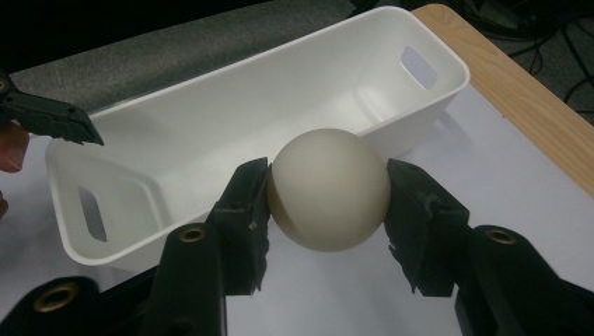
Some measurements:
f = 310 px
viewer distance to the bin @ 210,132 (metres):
0.260
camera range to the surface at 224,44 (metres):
1.235
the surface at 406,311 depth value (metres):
0.230
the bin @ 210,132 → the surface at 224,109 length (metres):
0.026
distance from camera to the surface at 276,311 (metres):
0.230
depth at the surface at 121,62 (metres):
1.187
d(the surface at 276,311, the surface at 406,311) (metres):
0.099
